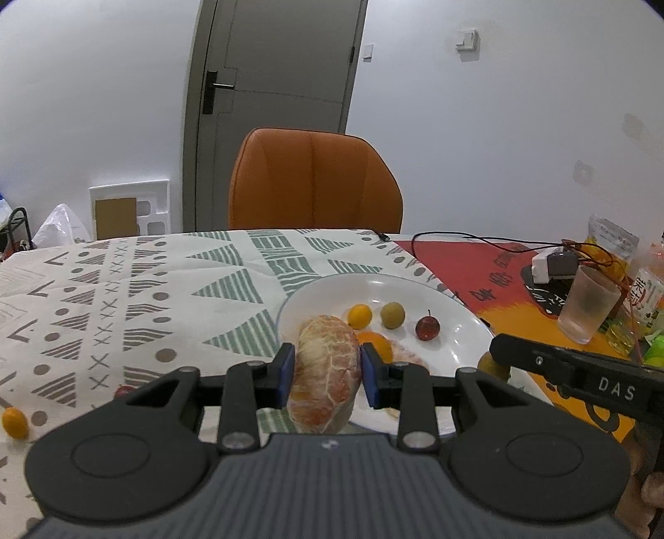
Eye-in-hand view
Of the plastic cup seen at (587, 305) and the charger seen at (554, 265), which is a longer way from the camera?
the charger
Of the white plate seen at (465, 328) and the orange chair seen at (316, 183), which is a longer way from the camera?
the orange chair
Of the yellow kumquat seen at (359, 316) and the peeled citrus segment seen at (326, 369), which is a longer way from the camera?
the yellow kumquat
